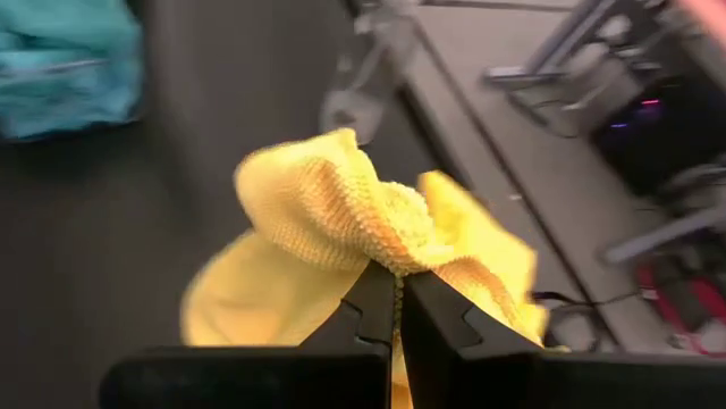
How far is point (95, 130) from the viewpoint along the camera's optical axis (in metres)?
0.42

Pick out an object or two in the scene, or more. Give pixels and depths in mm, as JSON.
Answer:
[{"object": "yellow towel", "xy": [339, 216], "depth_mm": 102}]

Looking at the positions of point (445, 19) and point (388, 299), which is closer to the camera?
point (388, 299)

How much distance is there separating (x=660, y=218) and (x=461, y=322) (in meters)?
2.65

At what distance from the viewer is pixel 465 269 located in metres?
0.11

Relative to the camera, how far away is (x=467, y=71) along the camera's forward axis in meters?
2.20

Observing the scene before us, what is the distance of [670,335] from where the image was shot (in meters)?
1.68

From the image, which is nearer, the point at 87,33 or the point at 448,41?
the point at 87,33

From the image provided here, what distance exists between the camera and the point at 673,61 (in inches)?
76.81

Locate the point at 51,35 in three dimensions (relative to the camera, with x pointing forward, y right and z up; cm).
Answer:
(34.8, -29.7, 16.2)

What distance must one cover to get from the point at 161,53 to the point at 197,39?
6.0cm

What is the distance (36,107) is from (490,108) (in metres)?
2.07

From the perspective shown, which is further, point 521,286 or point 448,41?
point 448,41

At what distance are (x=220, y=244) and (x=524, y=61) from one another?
102.39 inches

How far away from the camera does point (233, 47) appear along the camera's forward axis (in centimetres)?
55.1

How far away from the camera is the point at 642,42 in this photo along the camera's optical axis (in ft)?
6.73

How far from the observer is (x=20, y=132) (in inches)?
15.12

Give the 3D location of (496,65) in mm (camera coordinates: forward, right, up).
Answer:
(2334, 847, 893)
